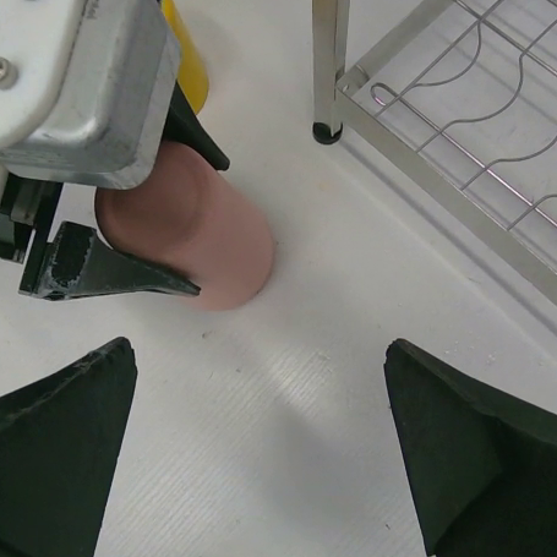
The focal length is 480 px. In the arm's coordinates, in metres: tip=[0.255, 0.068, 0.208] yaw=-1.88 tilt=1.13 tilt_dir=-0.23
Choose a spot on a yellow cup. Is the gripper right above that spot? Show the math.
Yellow cup: pixel (194, 78)
Spot straight below the gripper: (305, 383)
Offset right in the image ≈ -0.082 m
Offset up in the image ≈ 0.234 m
Image right, in the arm's axes = (cos(yaw), sin(yaw)) = (cos(-1.88), sin(-1.88)) = (-0.304, -0.953)
Image up, in the arm's axes = (-sin(yaw), cos(yaw)) = (0.953, -0.304)
Move = offset right × image right + offset up × image up = -0.082 × (-0.304, -0.953) + 0.234 × (0.953, -0.304) = (0.248, 0.007) m
Target = tip + move = (0.255, 0.068) + (0.248, 0.007) = (0.503, 0.075) m
Length of the move = √(0.248² + 0.007²) = 0.248 m
Lined up (within 0.02 m)? 0.248 ≥ 0.02, so no
